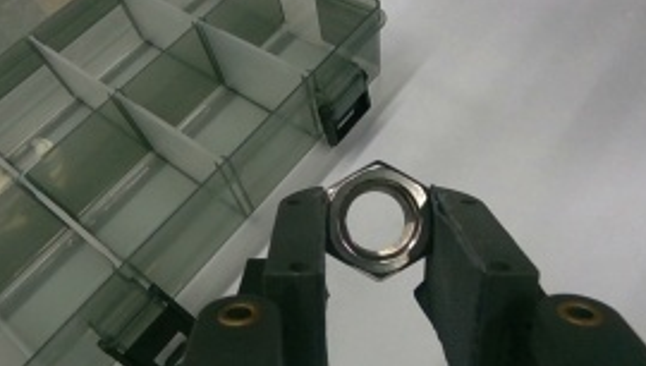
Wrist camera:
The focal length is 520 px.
How far off is the steel hex nut near x=376, y=221 from whoever took this picture?
[A] 21 cm [B] 41 cm
=> A
Which of the point at x=541, y=139 or the point at x=13, y=125 is the shorter distance from the camera?
[A] the point at x=13, y=125 [B] the point at x=541, y=139
=> B
Which object lies further away from the lens, the point at x=434, y=15 or the point at x=422, y=159?
[A] the point at x=434, y=15 [B] the point at x=422, y=159
=> A
Between the bare tabletop near x=642, y=113 and the point at x=644, y=285, which is further from where the shot was taken?
[A] the bare tabletop near x=642, y=113 [B] the point at x=644, y=285
=> A
What's the distance between the bare tabletop near x=642, y=113 and the point at x=218, y=204?
[A] 18 cm [B] 40 cm
=> A
Which is farther away in this picture, the point at x=467, y=46 or the organiser box near x=96, y=135?
[A] the organiser box near x=96, y=135 [B] the point at x=467, y=46
=> B
